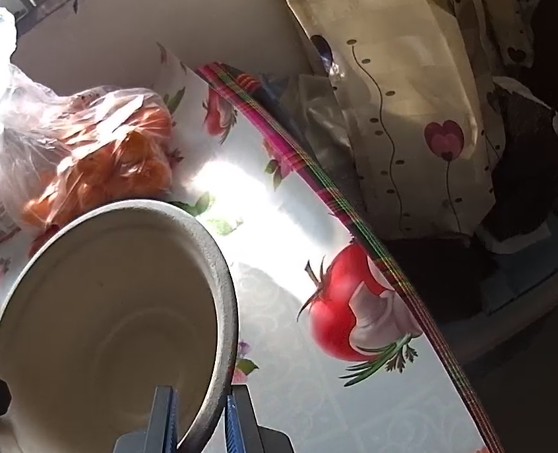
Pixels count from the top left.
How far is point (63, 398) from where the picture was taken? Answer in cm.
It's about 16.2 cm away.

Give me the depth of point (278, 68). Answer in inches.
Estimated at 25.5 in.

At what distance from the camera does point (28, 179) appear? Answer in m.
Somewhere near 0.382 m.

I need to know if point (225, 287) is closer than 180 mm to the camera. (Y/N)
Y

